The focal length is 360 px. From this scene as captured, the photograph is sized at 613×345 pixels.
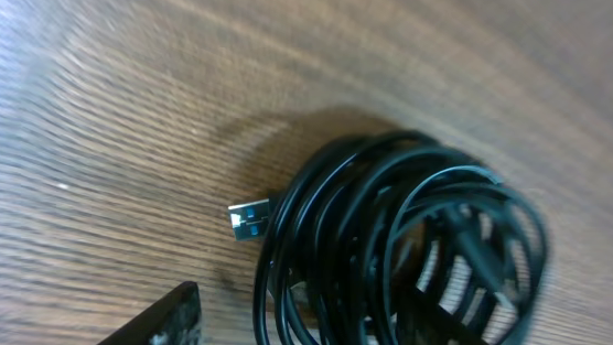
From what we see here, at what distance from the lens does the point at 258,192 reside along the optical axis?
11.8 cm

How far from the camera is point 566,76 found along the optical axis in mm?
168

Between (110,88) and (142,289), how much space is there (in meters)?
0.06

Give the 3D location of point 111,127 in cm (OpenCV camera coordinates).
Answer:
(-5.4, -1.2, 9.8)

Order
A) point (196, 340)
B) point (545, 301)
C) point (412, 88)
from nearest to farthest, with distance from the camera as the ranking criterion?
1. point (196, 340)
2. point (412, 88)
3. point (545, 301)

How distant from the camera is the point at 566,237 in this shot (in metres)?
0.19

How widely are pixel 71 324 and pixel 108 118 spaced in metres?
0.06

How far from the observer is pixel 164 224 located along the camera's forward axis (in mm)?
108

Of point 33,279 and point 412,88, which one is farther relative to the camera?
point 412,88

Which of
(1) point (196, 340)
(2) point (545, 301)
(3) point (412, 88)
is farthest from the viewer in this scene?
(2) point (545, 301)

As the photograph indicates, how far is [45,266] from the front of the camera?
0.10 metres

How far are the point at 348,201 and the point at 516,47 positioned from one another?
10.9 centimetres

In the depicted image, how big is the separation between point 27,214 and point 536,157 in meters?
0.20

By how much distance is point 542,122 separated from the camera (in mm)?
168

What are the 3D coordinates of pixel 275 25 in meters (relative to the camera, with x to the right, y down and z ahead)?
(-0.010, -0.045, 0.111)

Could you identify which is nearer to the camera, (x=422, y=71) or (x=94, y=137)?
(x=94, y=137)

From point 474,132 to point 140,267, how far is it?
0.14m

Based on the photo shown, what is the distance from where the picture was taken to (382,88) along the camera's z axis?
130mm

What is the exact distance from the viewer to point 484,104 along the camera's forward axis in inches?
5.95

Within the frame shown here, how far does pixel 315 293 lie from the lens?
0.358 ft

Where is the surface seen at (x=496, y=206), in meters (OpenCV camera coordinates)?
(0.063, 0.011, 0.119)

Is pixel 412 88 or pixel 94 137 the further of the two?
pixel 412 88

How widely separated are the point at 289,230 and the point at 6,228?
7.6cm
